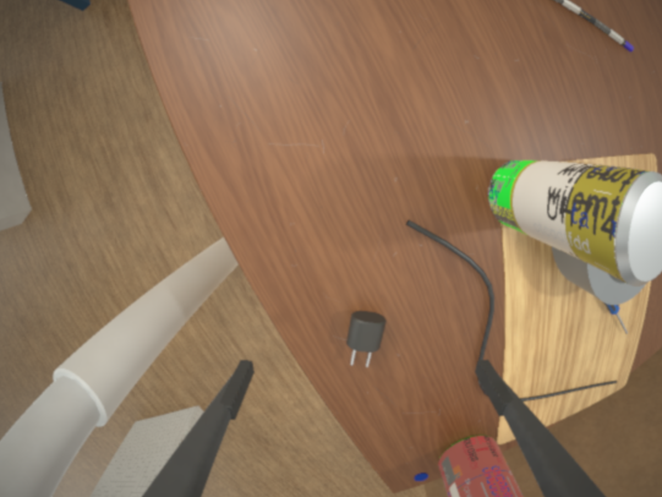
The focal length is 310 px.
1. Please report the distance between the lens and the charger at (365,333). Reply in plain English.
Judging by eye, the charger at (365,333) is 223 mm from the camera.
2. Looking at this photo, would you say the can at (591,213) is nearer to the camera than the coin at (421,476)? Answer yes or no.
yes
3. does the spot at (536,167) sit closer to the lens than the spot at (415,437) does
Answer yes or no.
yes
4. Give the 3D distance separating the charger at (365,333) and the can at (591,213). Reply in plain English.
The vector from the charger at (365,333) to the can at (591,213) has a length of 169 mm.
5. Are the camera and the spot at (97,236) less than 2000 mm apart? Answer yes or no.
yes
